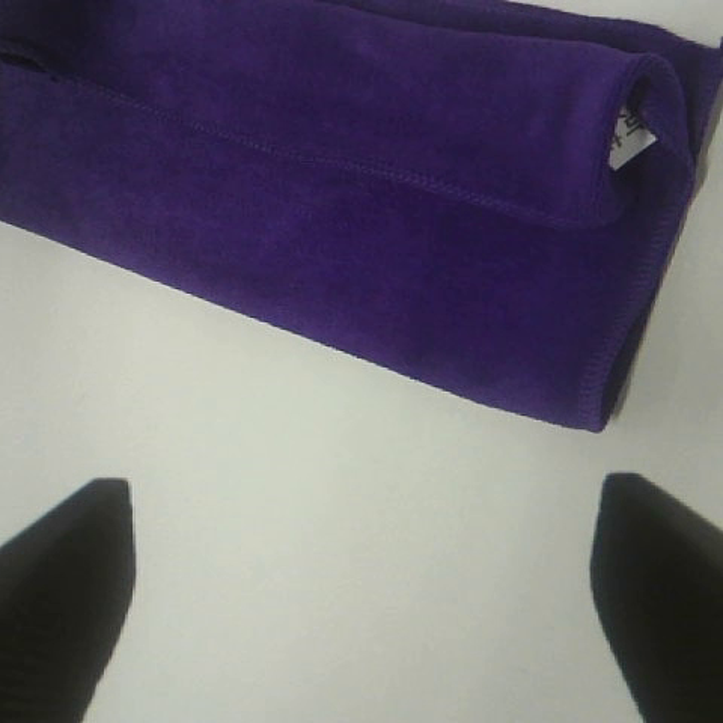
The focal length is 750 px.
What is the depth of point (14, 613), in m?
0.083
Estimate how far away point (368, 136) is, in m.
0.287
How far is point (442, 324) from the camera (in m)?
0.283
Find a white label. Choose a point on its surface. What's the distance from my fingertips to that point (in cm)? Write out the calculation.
Where the fingertips would meet: at (363, 531), depth ≈ 12.0 cm
White label: at (630, 134), depth ≈ 23.8 cm
Ahead = object depth − fingertip depth = 23.8 − 12.0 = 11.8 cm
Right of the fingertips ≈ 8.4 cm
Down from the fingertips ≈ -9.4 cm
Total distance = √(ahead² + right² + down²) = √(11.8² + 8.4² + (-9.4)²) = 17.3 cm
